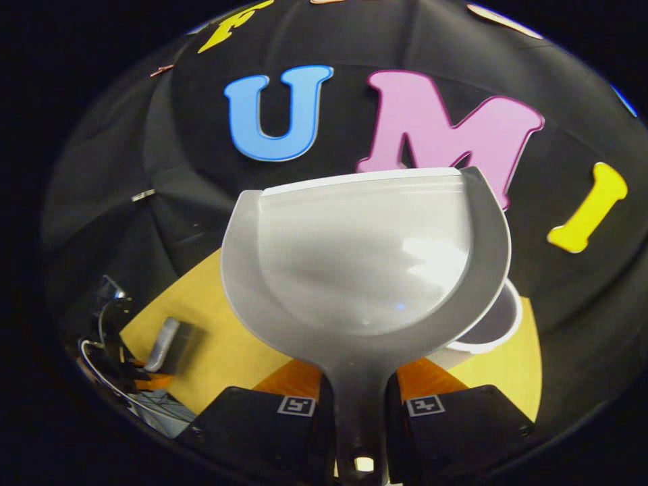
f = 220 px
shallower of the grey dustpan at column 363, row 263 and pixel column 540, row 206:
The grey dustpan at column 363, row 263
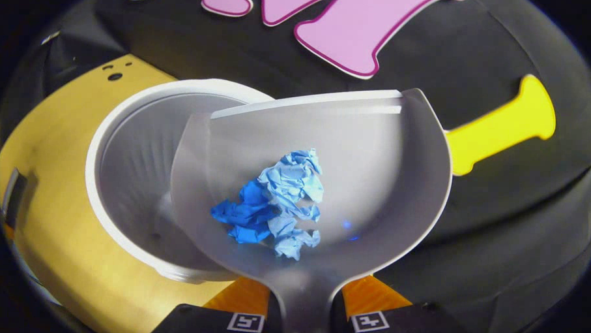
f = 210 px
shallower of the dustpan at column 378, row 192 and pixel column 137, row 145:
The dustpan at column 378, row 192
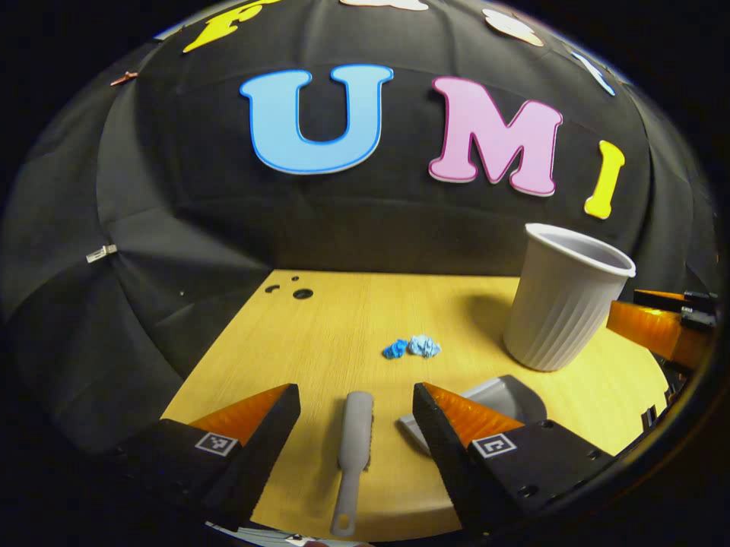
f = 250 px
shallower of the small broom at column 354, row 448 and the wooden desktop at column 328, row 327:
The small broom
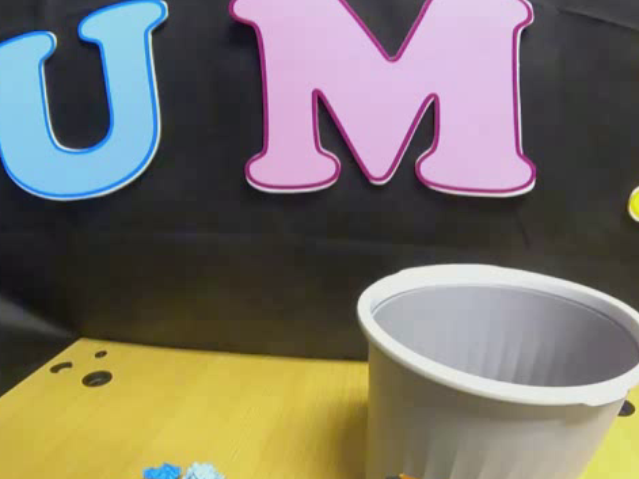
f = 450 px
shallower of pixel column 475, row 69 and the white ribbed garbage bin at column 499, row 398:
The white ribbed garbage bin at column 499, row 398
